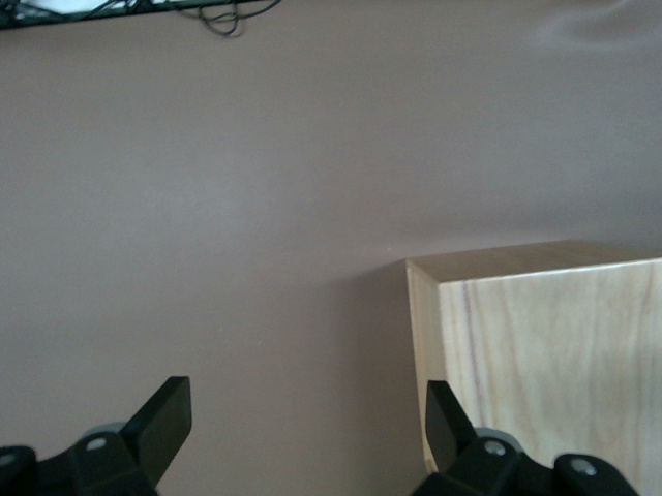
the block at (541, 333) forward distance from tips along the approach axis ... 264 mm
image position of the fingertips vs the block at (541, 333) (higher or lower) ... lower
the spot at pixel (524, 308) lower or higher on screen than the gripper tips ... higher
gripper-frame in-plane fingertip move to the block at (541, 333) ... right 234 mm / down 49 mm
